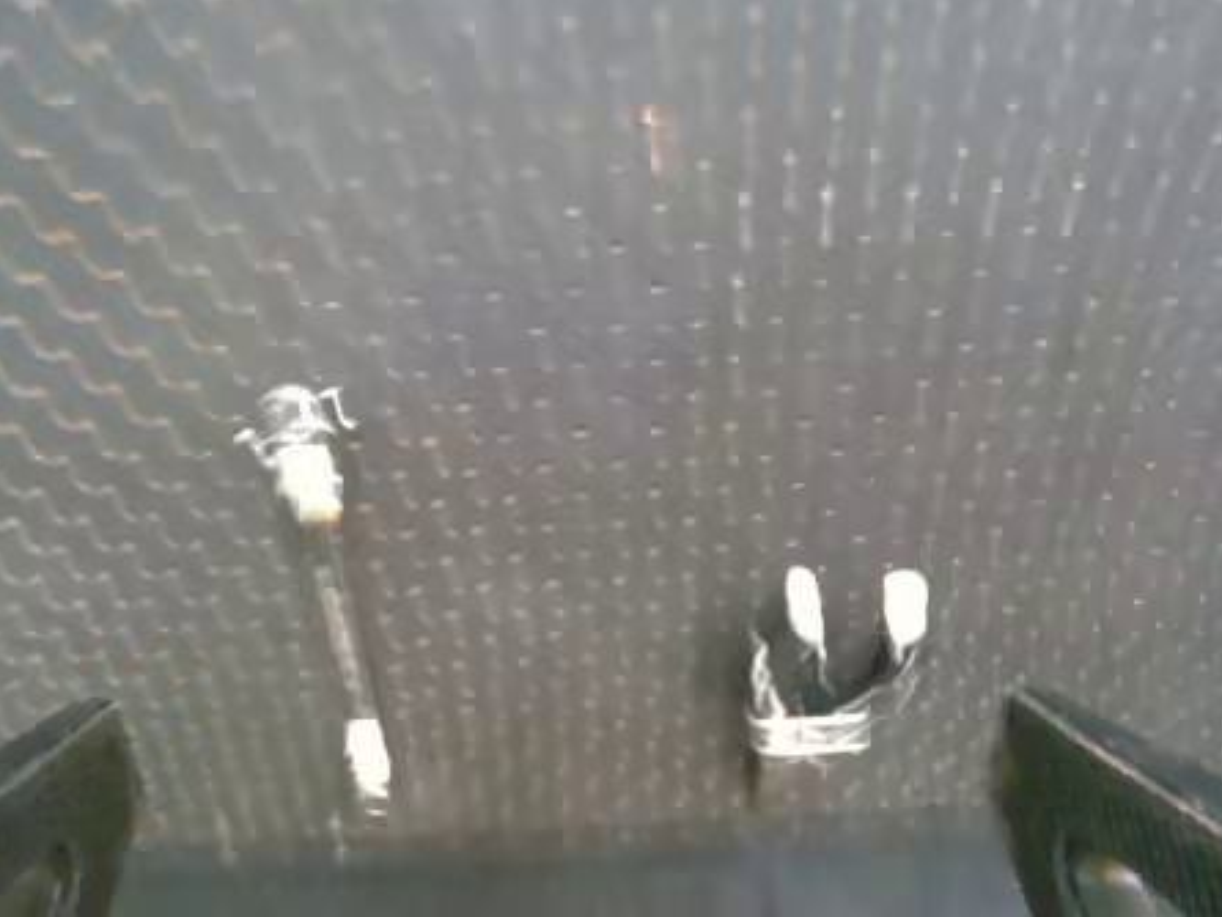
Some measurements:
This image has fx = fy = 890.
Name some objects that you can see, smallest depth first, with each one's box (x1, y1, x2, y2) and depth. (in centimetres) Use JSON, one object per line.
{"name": "white plastic piece", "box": [881, 568, 928, 662], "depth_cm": 27.3}
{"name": "white plastic piece", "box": [272, 442, 343, 530], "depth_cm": 30.4}
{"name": "white plastic piece", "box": [785, 566, 827, 656], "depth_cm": 33.8}
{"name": "white plastic piece", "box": [346, 719, 393, 802], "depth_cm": 37.3}

